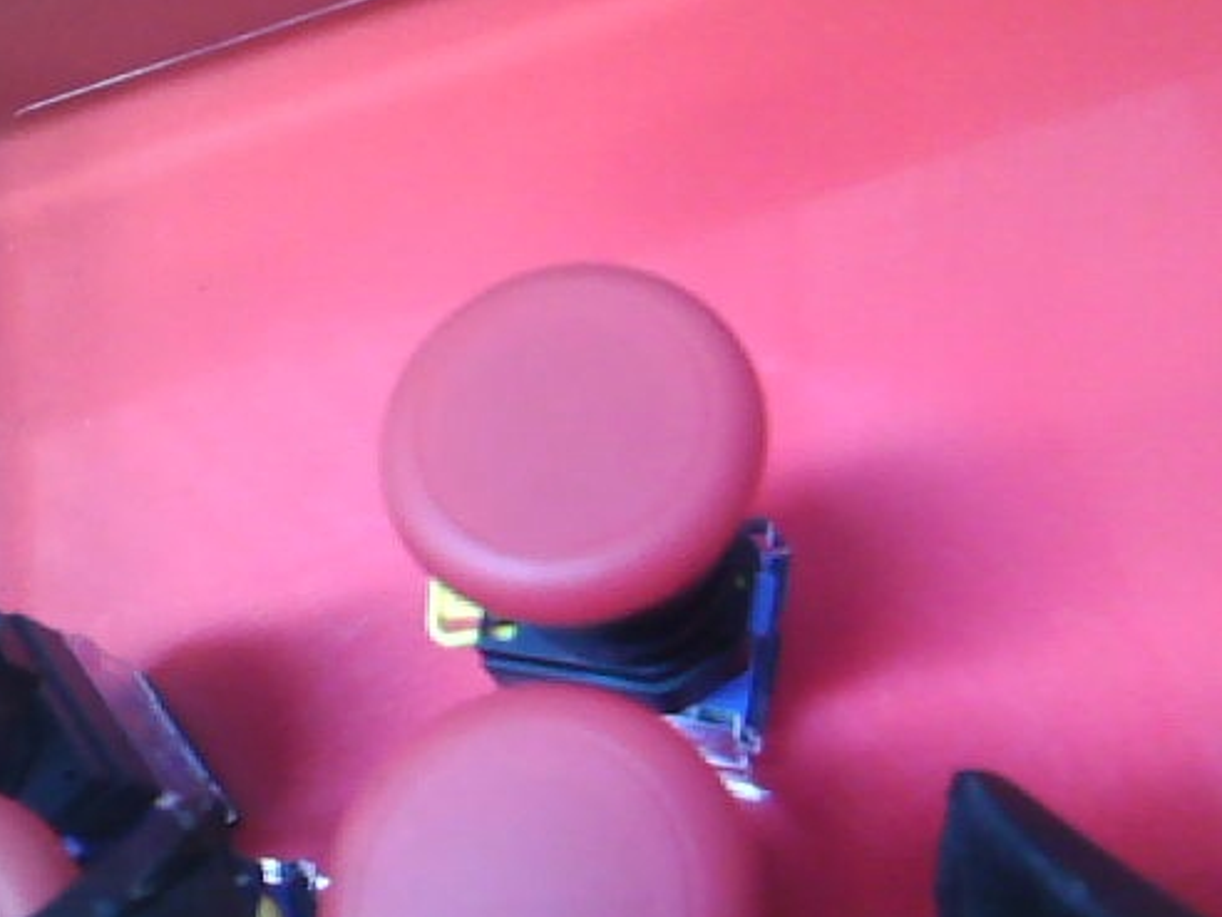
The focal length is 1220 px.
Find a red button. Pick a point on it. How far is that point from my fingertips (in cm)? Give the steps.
Where the fingertips would meet: at (609, 878), depth ~ 11.7 cm
Red button: at (572, 436), depth ~ 11.8 cm
Ahead = object depth - fingertip depth = 11.8 - 11.7 = 0.1 cm
Right of the fingertips ~ -0.4 cm
Down from the fingertips ~ -4.2 cm
Total distance = sqrt(ahead**2 + right**2 + down**2) = sqrt(0.1**2 + (-0.4)**2 + (-4.2)**2) = 4.2 cm
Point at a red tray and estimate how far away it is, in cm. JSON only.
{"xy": [1036, 237], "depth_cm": 20.3}
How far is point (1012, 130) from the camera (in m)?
0.212
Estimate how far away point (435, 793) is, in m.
0.108
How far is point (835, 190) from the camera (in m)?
0.214
